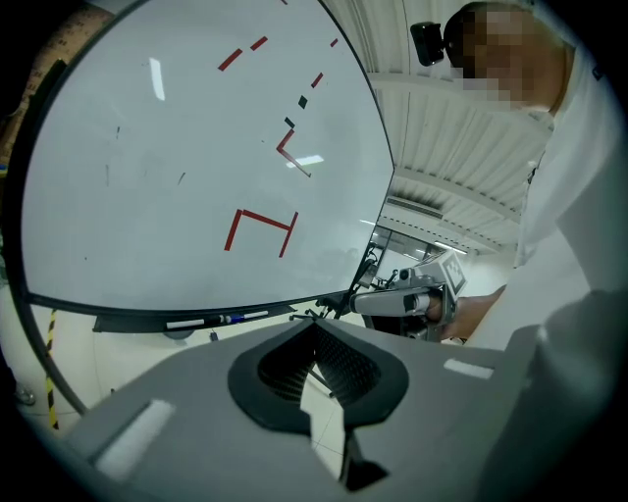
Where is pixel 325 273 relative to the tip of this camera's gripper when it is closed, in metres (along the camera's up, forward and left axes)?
(-0.042, 0.474, -0.036)

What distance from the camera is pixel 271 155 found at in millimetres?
255

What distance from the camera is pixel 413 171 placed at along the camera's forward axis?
2174mm

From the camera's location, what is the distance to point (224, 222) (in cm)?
23.6

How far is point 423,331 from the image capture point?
165 millimetres

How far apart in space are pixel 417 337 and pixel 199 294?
372 mm

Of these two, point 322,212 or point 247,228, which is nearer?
point 247,228

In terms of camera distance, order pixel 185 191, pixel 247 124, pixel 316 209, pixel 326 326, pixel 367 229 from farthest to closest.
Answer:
pixel 367 229 > pixel 316 209 > pixel 247 124 > pixel 185 191 > pixel 326 326

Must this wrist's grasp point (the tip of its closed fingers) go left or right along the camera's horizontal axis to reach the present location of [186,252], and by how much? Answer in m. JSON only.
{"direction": "left", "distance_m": 0.218}

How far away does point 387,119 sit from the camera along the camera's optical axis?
1.420 metres

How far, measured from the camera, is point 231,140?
0.624 feet

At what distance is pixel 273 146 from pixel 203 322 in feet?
1.185

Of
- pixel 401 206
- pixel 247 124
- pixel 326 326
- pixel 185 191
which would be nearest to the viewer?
pixel 326 326

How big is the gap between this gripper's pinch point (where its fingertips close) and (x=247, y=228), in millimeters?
237

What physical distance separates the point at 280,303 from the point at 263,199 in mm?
304

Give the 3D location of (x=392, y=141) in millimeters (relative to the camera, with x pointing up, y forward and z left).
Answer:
(1606, 1767, -1156)

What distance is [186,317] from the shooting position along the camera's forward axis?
21.4 cm

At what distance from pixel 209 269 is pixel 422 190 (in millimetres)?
3454

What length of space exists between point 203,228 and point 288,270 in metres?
0.249

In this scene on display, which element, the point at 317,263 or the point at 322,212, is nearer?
the point at 322,212

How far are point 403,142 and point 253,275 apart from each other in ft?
8.321

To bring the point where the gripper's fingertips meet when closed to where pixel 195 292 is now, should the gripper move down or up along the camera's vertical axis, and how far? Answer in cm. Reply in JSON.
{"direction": "down", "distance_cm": 2.8}

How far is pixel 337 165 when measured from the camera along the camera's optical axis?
41.2cm

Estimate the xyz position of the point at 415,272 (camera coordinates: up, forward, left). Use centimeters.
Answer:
(-3.9, 22.2, -17.2)

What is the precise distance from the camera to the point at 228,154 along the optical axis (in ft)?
0.647

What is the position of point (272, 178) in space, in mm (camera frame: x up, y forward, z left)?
(143, 278, 85)

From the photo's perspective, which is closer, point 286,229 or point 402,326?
point 402,326
